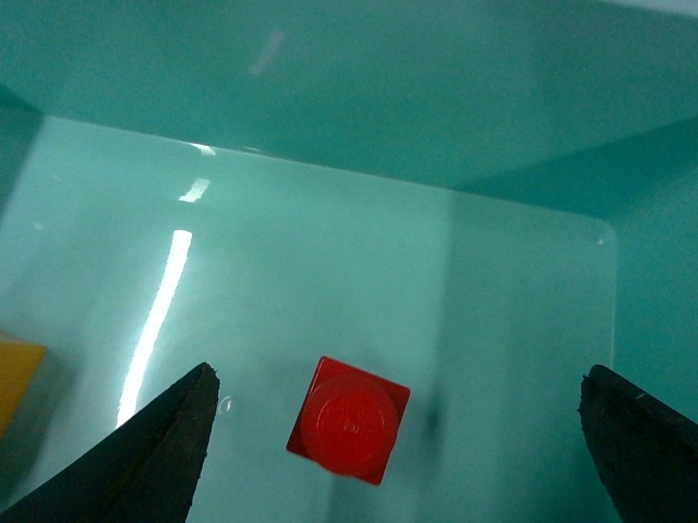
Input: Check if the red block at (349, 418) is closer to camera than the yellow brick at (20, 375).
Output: yes
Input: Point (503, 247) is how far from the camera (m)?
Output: 0.188 metres
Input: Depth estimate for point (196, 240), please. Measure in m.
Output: 0.187 metres
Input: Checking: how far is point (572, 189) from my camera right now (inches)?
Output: 6.8 inches
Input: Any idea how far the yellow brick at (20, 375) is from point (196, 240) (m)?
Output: 0.082 metres
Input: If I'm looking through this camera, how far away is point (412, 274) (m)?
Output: 0.185 metres
